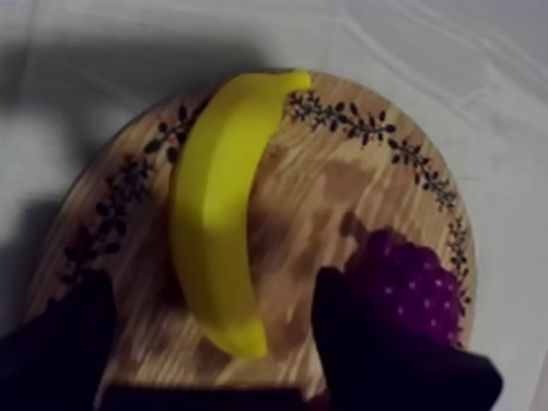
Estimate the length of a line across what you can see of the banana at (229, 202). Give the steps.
Physical size ~ 12.2 cm
Opposite edges: (207, 337), (250, 74)
Size in pixels = sqrt((250 - 207)**2 + (337 - 74)**2) = 266 px
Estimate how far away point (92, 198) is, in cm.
18.0
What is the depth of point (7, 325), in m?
0.18
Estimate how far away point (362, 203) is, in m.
0.24
